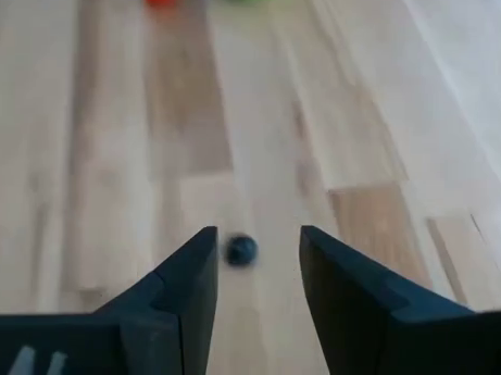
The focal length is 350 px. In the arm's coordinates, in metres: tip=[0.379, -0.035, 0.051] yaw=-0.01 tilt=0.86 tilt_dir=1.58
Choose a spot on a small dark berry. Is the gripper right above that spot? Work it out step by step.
Small dark berry: pixel (240, 250)
Where the gripper would land: (256, 284)
Offset right in the picture ≈ -0.007 m
Offset up in the picture ≈ 0.012 m
Picture right, in the arm's axes = (cos(yaw), sin(yaw)) = (cos(-0.01), sin(-0.01)) = (1.000, -0.010)
Picture up, in the arm's axes = (-sin(yaw), cos(yaw)) = (0.010, 1.000)
Move = offset right * picture right + offset up * picture up = -0.007 * (1.000, -0.010) + 0.012 * (0.010, 1.000) = (-0.007, 0.012) m
Goal = tip + move = (0.379, -0.035) + (-0.007, 0.012) = (0.372, -0.023) m
Distance to move = sqrt((-0.007)^2 + 0.012^2) = 0.014 m
Lined up (within 0.02 m)? 0.014 < 0.02, so yes
